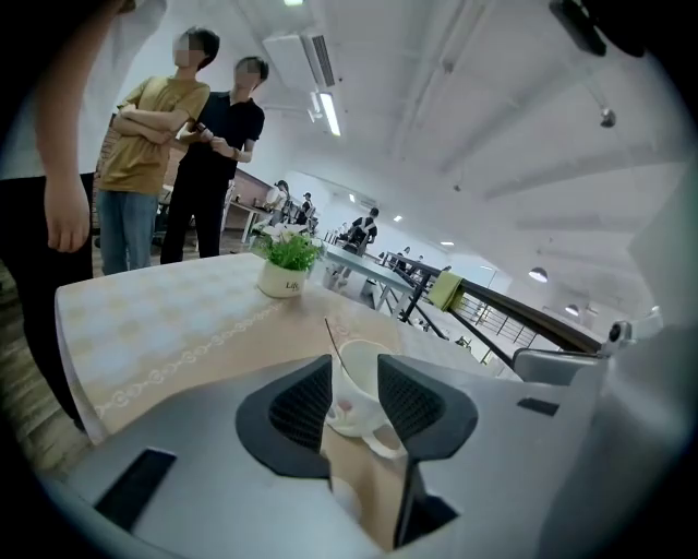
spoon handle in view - True
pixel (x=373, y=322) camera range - 0.5m
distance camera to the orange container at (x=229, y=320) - Not in this picture
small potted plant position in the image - (x=289, y=268)
